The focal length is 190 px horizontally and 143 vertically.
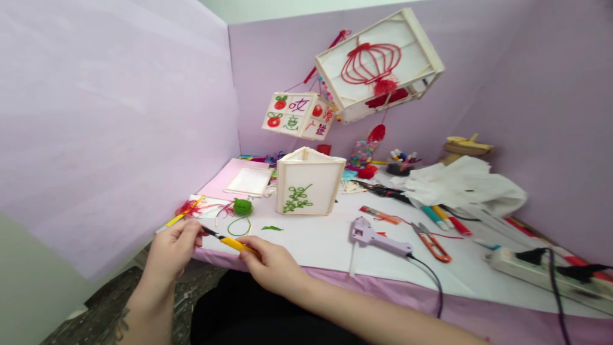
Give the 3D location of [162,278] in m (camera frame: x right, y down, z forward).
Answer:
(-0.180, 0.181, 0.196)

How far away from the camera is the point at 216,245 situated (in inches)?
14.15

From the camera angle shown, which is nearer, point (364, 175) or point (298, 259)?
point (298, 259)

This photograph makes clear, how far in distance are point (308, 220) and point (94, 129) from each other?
46.5cm

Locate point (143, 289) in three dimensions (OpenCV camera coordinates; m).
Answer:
(-0.199, 0.195, 0.184)

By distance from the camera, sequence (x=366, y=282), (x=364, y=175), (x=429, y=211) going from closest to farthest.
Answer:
(x=366, y=282)
(x=429, y=211)
(x=364, y=175)

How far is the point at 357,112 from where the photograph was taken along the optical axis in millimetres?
664

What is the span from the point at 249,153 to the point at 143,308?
784 mm

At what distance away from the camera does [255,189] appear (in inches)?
22.16

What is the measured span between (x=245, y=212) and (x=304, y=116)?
0.387m

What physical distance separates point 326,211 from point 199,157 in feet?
1.329

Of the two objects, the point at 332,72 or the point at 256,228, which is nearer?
the point at 256,228

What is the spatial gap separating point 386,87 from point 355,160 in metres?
0.374

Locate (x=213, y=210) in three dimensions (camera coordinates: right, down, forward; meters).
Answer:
(-0.243, 0.134, 0.453)

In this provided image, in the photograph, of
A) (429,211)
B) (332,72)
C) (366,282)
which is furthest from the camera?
(429,211)

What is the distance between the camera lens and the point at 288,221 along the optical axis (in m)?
0.456

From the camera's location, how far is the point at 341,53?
50.5 cm

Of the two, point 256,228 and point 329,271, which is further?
point 256,228

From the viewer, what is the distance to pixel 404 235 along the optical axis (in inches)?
18.55

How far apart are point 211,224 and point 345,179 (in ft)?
1.563

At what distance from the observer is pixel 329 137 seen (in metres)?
0.827

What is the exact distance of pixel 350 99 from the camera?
507 millimetres

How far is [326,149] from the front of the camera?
0.805m
